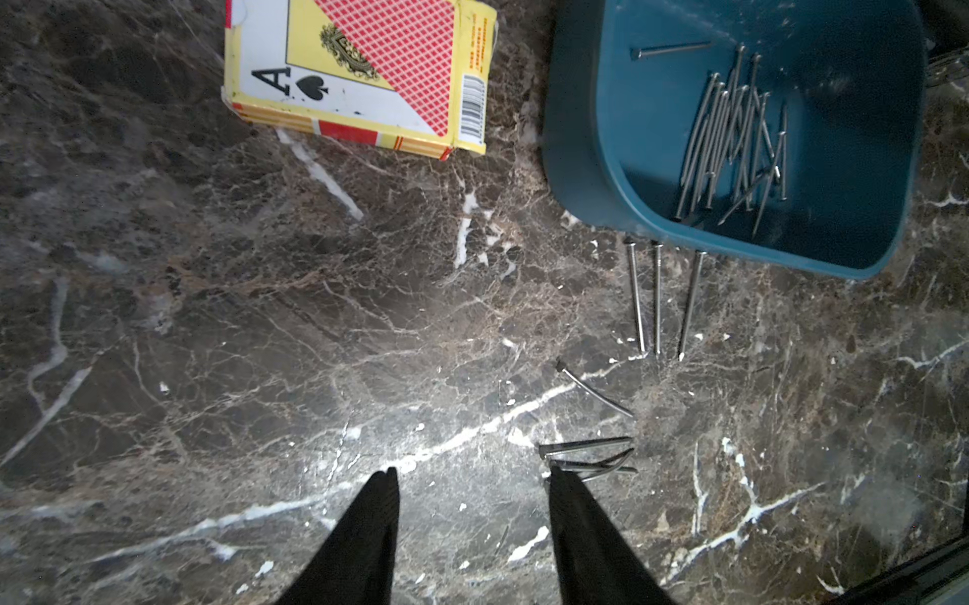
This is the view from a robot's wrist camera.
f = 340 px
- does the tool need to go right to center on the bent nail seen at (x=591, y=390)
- Yes
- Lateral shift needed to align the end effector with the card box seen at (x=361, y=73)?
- Left by 4.9 cm
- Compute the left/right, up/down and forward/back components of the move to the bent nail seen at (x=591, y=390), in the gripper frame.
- Right by 7.4 cm, down by 6.2 cm and forward by 10.6 cm
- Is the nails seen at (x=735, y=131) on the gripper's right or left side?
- Right
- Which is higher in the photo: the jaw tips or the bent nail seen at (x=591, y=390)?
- The bent nail seen at (x=591, y=390)
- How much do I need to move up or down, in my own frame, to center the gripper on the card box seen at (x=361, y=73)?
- Up by 10.1 cm
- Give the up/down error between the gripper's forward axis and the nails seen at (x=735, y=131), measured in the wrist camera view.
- Up by 7.5 cm
